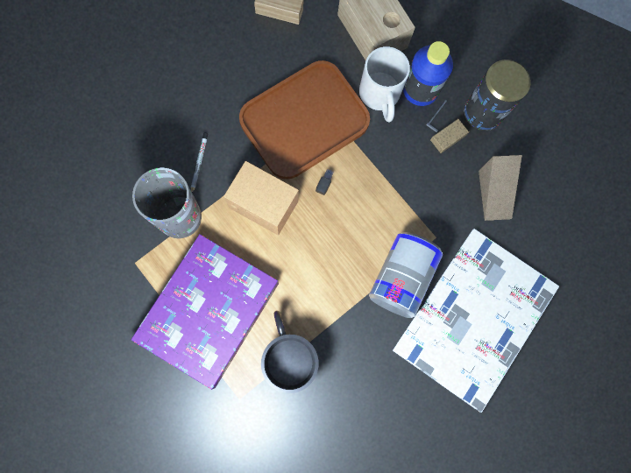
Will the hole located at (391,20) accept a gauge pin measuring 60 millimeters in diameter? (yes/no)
no

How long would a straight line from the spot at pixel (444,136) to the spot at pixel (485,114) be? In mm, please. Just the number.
71

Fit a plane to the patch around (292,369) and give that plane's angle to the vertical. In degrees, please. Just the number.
90

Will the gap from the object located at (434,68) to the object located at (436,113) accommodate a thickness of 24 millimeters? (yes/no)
no

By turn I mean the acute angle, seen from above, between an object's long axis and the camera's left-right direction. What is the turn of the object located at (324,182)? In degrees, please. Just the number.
65

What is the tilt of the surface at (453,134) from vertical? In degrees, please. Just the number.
89

